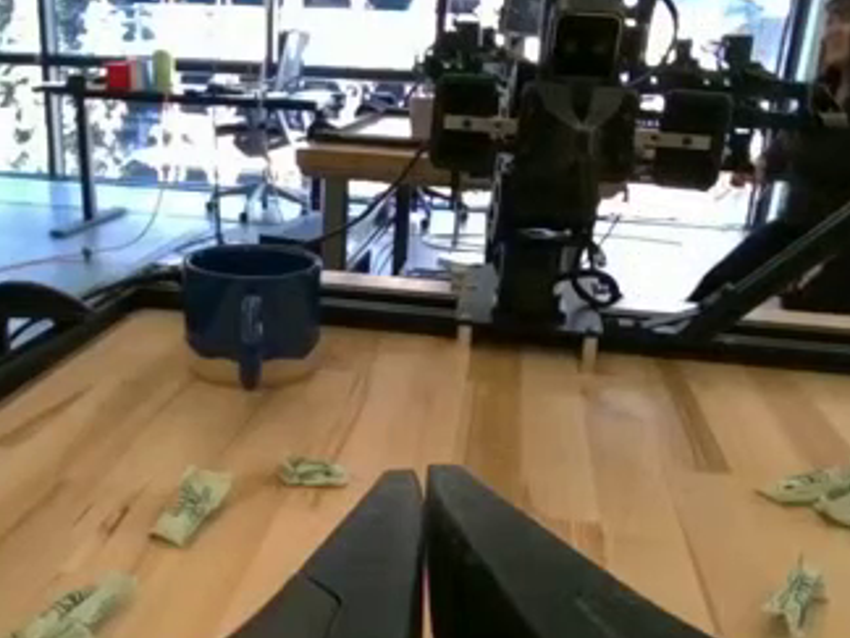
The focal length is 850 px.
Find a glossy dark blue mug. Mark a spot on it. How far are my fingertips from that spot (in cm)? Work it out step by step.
Where the fingertips would meet: pixel (431, 507), depth ≈ 11.0 cm
Glossy dark blue mug: pixel (250, 282), depth ≈ 59.8 cm
Ahead = object depth - fingertip depth = 59.8 - 11.0 = 48.8 cm
Right of the fingertips ≈ -8.2 cm
Down from the fingertips ≈ -7.2 cm
Straight-line distance = sqrt(ahead^2 + right^2 + down^2) = sqrt(48.8^2 + (-8.2)^2 + (-7.2)^2) = 50.0 cm
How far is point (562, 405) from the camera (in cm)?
62.9
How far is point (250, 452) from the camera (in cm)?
53.8
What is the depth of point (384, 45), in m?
4.34
